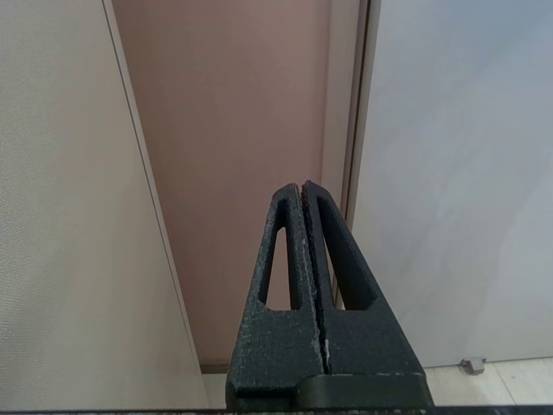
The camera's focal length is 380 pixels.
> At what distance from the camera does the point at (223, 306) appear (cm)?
75.7 centimeters.
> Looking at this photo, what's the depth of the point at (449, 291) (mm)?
707 millimeters.
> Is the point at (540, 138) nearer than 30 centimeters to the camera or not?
No.
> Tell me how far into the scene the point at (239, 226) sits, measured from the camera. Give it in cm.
64.9 centimeters.
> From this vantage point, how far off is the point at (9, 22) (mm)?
223 millimeters.
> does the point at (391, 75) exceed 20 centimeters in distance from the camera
Yes.
